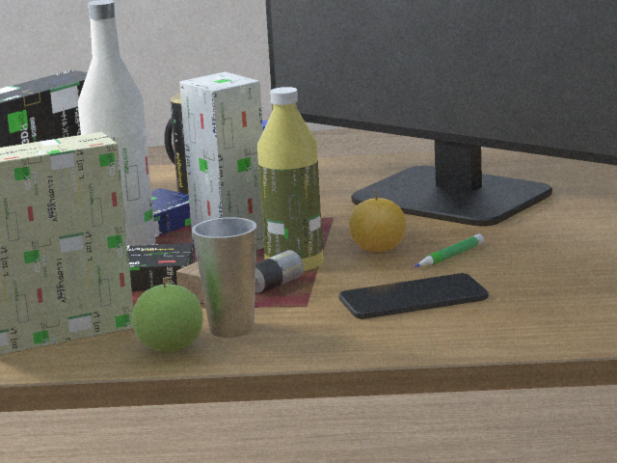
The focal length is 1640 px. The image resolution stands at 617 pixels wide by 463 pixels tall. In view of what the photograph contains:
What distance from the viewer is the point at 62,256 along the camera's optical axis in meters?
1.684

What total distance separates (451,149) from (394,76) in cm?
11.9

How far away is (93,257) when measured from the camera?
1.698 metres

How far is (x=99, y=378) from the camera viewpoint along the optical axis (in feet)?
5.297

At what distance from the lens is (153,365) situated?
164.0 centimetres

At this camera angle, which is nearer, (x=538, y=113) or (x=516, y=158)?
(x=538, y=113)

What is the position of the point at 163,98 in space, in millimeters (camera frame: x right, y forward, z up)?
(-450, 5101, 411)

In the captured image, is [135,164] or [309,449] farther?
[309,449]

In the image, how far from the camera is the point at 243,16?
199.36 inches

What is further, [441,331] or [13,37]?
[13,37]

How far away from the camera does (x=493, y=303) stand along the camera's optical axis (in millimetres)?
1750

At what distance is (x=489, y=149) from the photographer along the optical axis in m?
2.319

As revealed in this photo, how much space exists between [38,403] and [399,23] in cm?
74.0

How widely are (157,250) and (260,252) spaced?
13.3 cm

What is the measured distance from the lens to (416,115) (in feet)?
6.906

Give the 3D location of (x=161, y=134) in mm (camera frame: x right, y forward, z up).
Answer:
(-459, 5134, 303)

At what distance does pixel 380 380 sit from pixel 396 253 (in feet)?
1.117
